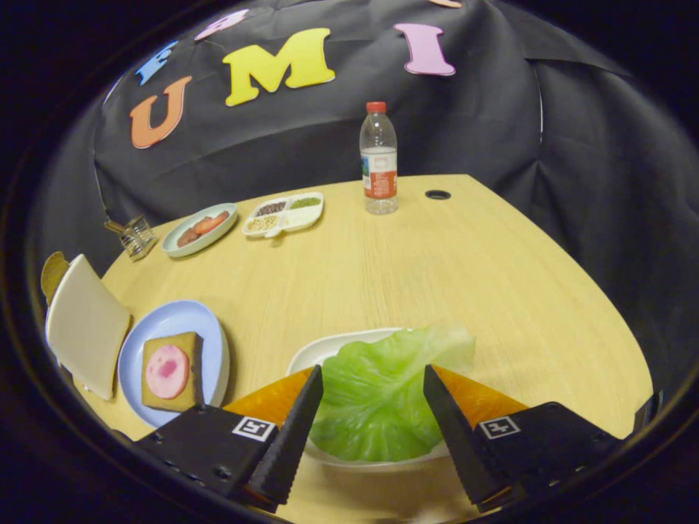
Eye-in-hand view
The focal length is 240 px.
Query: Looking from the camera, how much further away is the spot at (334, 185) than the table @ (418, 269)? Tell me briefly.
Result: It's 0.307 m deeper.
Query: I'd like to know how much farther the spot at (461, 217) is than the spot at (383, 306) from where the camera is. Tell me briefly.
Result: Around 0.130 m, I think.
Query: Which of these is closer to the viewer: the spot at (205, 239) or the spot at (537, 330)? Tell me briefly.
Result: The spot at (537, 330) is the nearer one.
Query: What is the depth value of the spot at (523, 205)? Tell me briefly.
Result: The depth is 0.658 m.
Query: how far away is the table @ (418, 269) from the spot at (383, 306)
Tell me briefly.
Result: I'd say 0.079 m.
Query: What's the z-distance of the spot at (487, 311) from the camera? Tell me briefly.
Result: 0.216 m or so.
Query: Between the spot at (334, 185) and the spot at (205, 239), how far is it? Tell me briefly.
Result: The distance is about 0.364 m.
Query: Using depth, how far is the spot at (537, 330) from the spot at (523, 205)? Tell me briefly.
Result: That's roughly 0.726 m.
